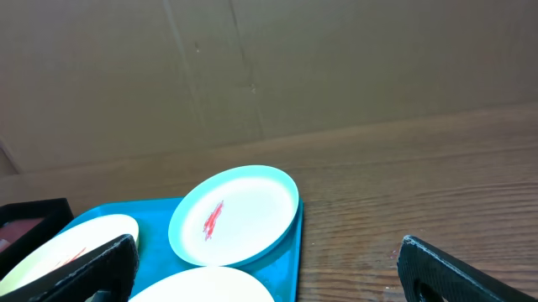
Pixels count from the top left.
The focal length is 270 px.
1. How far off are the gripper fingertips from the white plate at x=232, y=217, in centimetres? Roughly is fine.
31
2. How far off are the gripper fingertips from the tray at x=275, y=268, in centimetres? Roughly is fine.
23
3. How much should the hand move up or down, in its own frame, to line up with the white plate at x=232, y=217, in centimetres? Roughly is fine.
18 down
